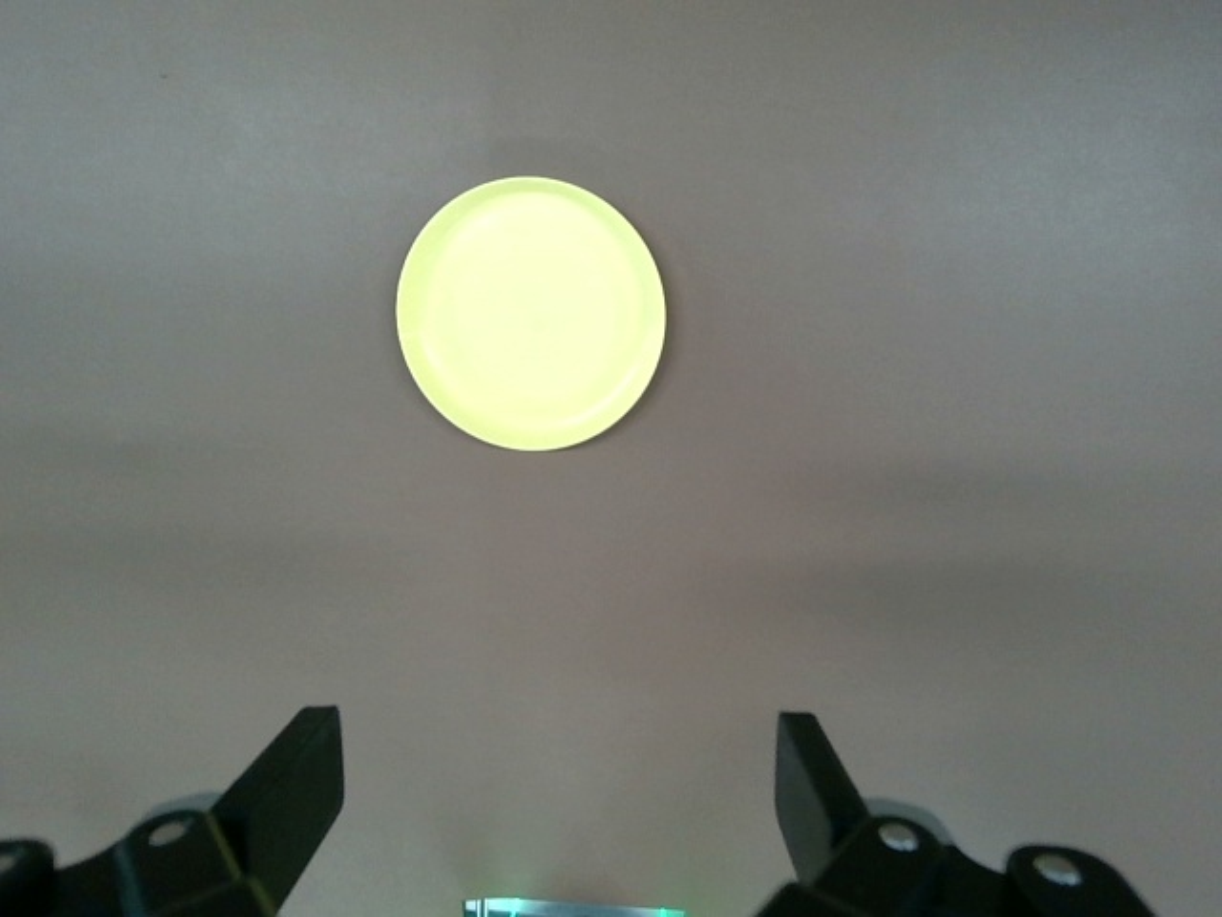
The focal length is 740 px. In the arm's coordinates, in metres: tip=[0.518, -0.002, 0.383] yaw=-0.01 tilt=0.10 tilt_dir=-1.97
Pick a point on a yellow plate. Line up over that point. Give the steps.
Yellow plate: at (531, 306)
Spot straight below the gripper: (616, 433)
Gap right in the image ≈ -0.058 m
Gap up in the image ≈ 0.091 m
Image right, in the arm's axes = (cos(yaw), sin(yaw)) = (cos(-0.01), sin(-0.01)) = (1.000, -0.010)
Image up, in the arm's axes = (-sin(yaw), cos(yaw)) = (0.010, 1.000)
Move = gap right × image right + gap up × image up = -0.058 × (1.000, -0.010) + 0.091 × (0.010, 1.000) = (-0.057, 0.092) m
Goal = tip + move = (0.518, -0.002) + (-0.057, 0.092) = (0.461, 0.090) m
Distance to move = √((-0.057)² + 0.092²) = 0.108 m
Lined up already (within 0.02 m)? 0.108 ≥ 0.02, so no
